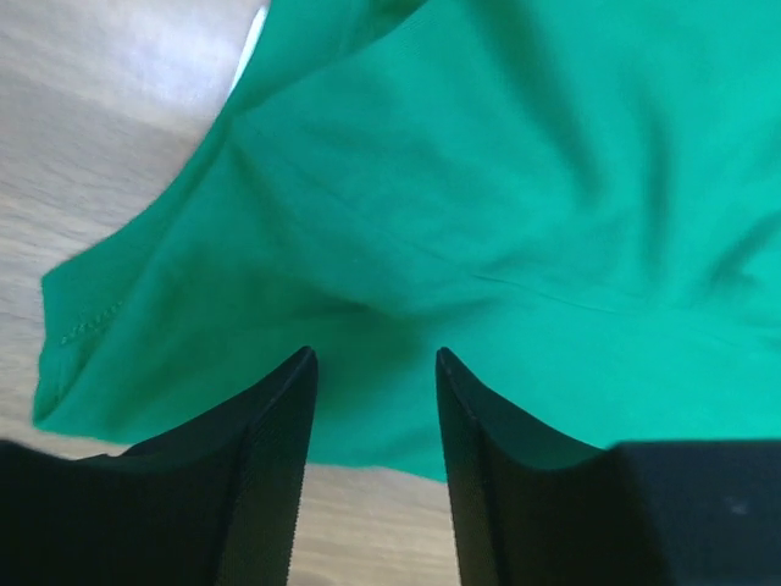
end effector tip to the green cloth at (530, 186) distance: 3.1 in
